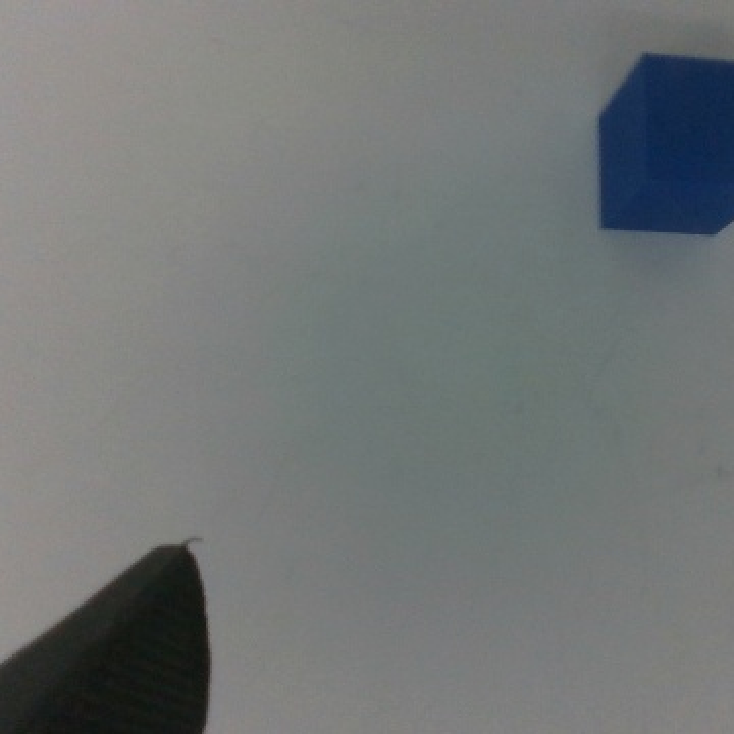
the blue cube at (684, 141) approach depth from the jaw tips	24.2 cm
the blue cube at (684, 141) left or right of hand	right
